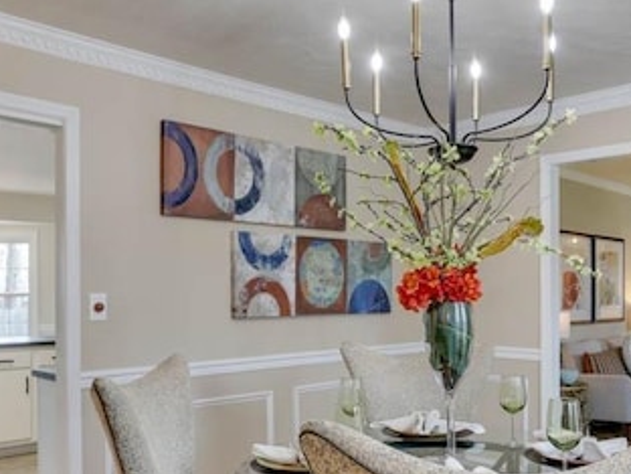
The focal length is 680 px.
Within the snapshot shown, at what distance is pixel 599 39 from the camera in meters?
2.99

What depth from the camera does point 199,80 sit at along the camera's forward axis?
3.61 metres

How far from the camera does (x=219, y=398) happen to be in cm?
354

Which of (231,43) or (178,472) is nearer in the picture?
(178,472)

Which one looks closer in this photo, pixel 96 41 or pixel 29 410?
pixel 96 41

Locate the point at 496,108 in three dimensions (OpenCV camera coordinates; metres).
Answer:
(1.11, -0.77, 4.13)

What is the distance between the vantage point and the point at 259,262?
3.77 metres

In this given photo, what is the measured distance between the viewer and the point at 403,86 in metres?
3.74

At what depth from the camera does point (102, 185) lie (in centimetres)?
326

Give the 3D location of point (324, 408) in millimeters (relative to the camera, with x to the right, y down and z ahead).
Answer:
(59, 1025, 4006)

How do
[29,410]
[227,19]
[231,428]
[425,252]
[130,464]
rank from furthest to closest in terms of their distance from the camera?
[29,410] > [231,428] > [227,19] > [425,252] > [130,464]

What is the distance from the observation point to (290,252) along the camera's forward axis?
12.8ft

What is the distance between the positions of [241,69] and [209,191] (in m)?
0.63

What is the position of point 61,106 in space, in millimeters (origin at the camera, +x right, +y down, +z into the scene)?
(-1090, -554, 3169)

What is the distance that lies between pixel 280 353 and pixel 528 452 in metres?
1.96

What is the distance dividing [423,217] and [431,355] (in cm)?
45

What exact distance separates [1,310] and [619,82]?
7098 millimetres

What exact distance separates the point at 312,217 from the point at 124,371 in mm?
1369

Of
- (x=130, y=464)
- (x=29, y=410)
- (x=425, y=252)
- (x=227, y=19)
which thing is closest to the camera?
(x=130, y=464)

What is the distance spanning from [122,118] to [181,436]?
1.79 meters

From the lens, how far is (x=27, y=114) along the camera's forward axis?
121 inches

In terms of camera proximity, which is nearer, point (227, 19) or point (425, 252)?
point (425, 252)

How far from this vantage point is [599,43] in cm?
304
